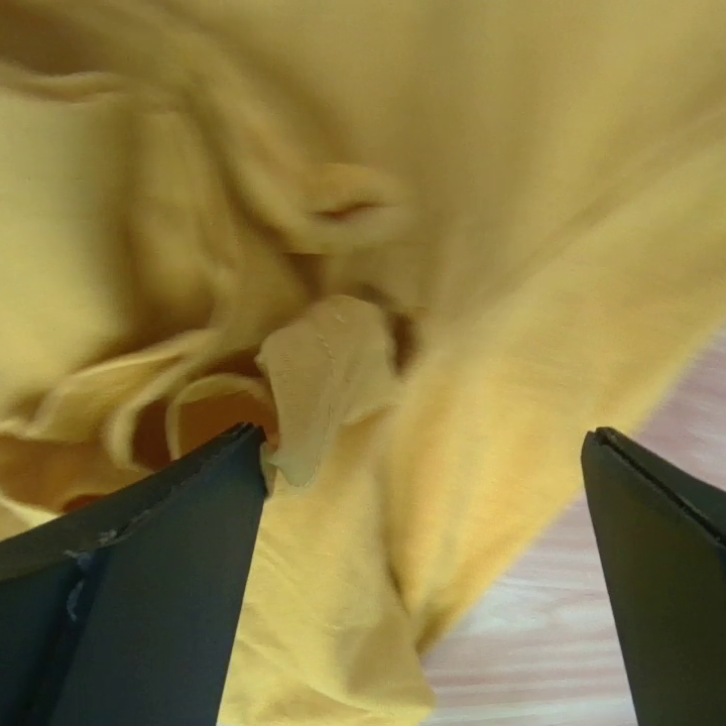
Prompt: Moving forward 20 millimetres along where it's aimed, does the hand stay short of the yellow cloth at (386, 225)? Answer in JSON.
Response: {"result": true}

Prompt: My fingers vs the yellow cloth: how far apart, left to right, in millimeters? Answer in JSON. Positive means right.
Response: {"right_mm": -10}

